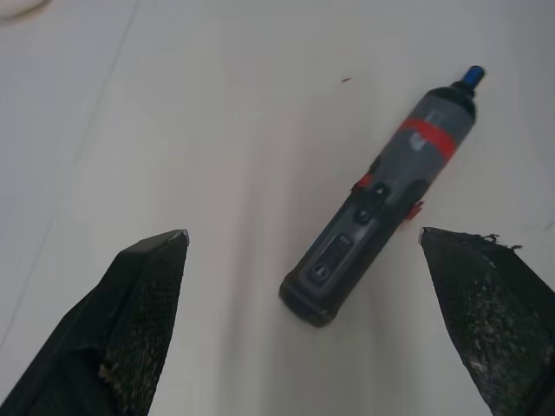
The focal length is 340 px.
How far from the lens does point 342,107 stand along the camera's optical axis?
0.766ft

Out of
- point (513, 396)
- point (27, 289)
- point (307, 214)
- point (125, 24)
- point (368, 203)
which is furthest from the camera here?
point (125, 24)

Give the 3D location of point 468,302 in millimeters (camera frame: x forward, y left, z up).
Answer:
(78, -44, -22)

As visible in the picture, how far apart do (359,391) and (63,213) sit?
0.826 ft

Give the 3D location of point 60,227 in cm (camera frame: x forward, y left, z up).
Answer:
(26.9, 17.1, -1.4)

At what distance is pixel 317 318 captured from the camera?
163 millimetres

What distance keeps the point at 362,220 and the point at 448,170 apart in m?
0.074

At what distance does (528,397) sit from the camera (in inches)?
2.38

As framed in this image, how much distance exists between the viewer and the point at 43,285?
25.5 centimetres

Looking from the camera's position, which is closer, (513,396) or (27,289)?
(513,396)

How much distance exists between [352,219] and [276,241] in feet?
0.194

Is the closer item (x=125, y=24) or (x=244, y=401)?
(x=244, y=401)

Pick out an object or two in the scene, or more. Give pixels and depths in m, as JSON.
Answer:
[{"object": "screwdriver", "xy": [381, 195], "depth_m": 0.174}]

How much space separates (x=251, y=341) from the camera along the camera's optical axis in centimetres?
19.7

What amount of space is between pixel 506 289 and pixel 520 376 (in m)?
0.016

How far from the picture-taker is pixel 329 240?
17.2 cm

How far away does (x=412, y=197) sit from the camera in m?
0.176

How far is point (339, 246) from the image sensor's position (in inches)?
6.66
